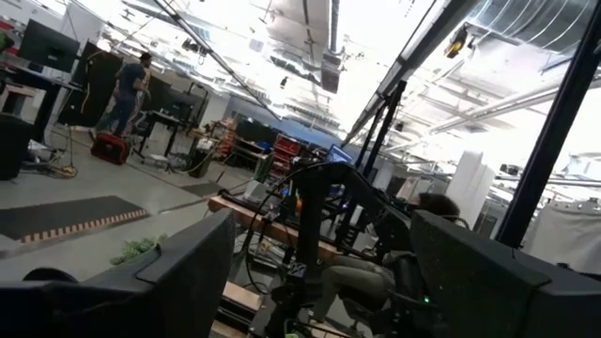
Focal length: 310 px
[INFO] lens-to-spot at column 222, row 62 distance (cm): 541
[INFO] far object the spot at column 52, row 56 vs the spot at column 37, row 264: spot at column 52, row 56
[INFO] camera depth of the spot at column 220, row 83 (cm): 559
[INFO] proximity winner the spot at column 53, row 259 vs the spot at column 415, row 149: spot at column 53, row 259
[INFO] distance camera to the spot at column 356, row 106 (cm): 538
